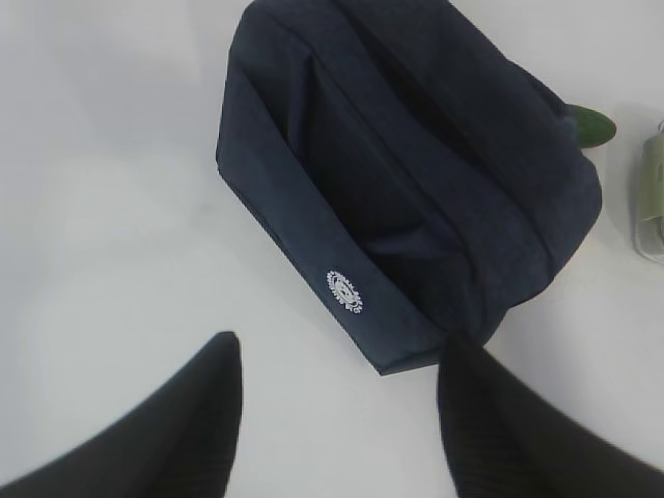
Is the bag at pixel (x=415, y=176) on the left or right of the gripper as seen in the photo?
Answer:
right
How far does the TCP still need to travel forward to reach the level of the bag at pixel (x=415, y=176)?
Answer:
0.123 m
